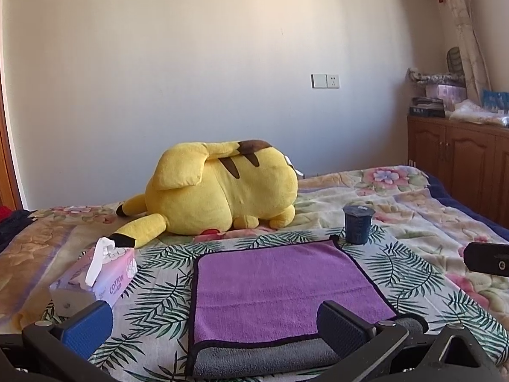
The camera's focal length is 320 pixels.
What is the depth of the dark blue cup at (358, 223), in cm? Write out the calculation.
True size ≈ 8.0 cm
Endpoints: (358, 205), (358, 245)
Size in the image = 245 - 205 = 40 px
Distance from the camera = focal length * true size / size in the image = 320 * 8.0 / 40 = 64.0 cm
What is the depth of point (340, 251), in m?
0.566
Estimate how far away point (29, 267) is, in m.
0.608
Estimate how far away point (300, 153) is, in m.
1.775
